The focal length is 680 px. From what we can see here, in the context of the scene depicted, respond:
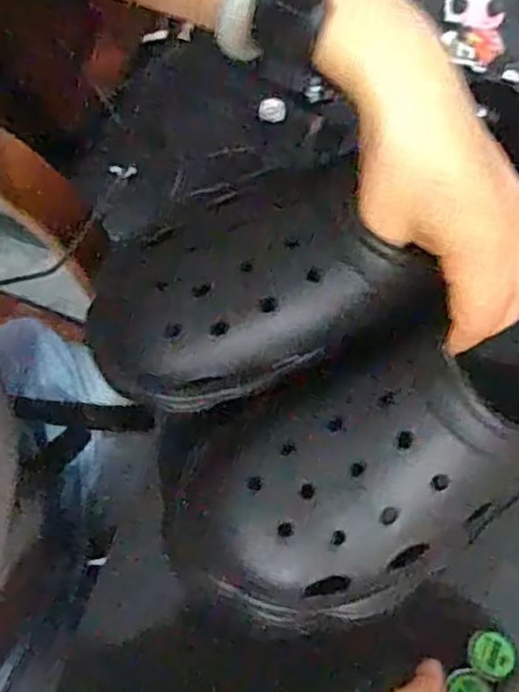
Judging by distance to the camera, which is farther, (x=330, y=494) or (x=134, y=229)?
(x=134, y=229)

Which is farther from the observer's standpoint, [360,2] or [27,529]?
[27,529]

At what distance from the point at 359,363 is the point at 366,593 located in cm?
11.1

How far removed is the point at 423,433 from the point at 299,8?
0.652 ft

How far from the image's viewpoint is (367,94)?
310mm

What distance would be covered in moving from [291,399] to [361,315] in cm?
5.3

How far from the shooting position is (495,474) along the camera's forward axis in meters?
0.33

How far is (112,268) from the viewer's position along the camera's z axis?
14.23 inches

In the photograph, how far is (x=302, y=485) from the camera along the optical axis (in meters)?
0.33

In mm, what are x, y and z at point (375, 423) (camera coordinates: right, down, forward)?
(55, 37, 323)

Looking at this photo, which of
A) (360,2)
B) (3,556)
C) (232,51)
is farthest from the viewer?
(3,556)

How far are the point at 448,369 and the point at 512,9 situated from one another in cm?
33.8

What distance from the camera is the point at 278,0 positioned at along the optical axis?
0.31 m

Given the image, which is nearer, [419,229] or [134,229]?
[419,229]

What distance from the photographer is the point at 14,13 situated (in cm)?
34.5

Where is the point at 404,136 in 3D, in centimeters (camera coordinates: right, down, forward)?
(6.3, -9.1, 30.7)

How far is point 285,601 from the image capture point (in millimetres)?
324

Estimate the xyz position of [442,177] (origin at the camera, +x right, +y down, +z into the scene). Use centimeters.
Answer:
(7.9, -7.3, 30.5)

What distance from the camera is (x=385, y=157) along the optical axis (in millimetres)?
316

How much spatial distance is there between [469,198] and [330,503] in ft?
0.49

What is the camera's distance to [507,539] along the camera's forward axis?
0.41 meters

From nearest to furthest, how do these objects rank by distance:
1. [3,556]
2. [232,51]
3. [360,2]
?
[360,2]
[232,51]
[3,556]

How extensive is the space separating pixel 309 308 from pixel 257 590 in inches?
5.55
